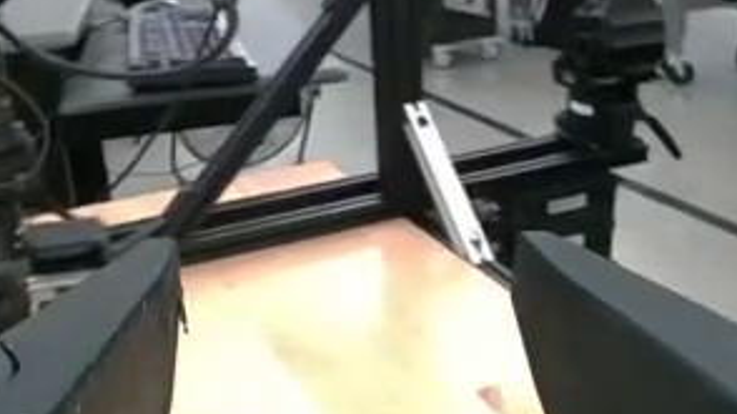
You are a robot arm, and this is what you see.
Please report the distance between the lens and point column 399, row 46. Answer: Point column 399, row 46 lies at roughly 27.4 inches from the camera.
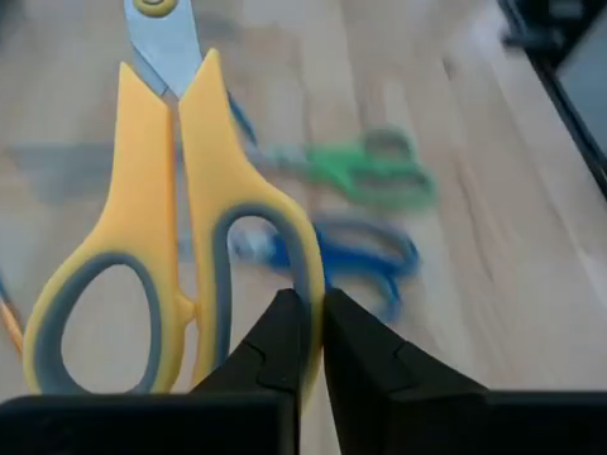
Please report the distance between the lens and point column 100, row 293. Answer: Point column 100, row 293 lies at roughly 9.7 inches from the camera.
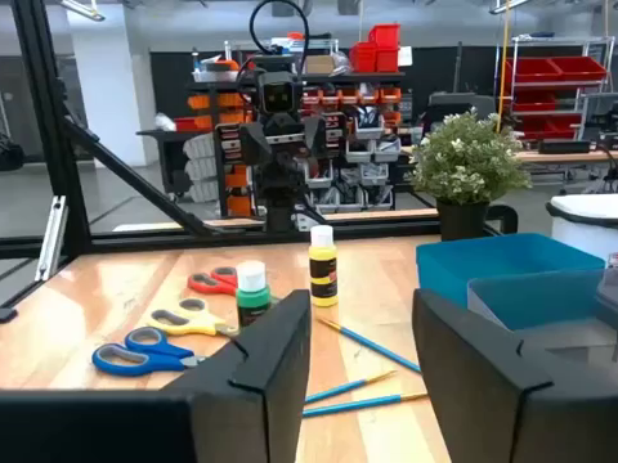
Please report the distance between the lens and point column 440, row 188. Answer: Point column 440, row 188 lies at roughly 25.3 inches from the camera.
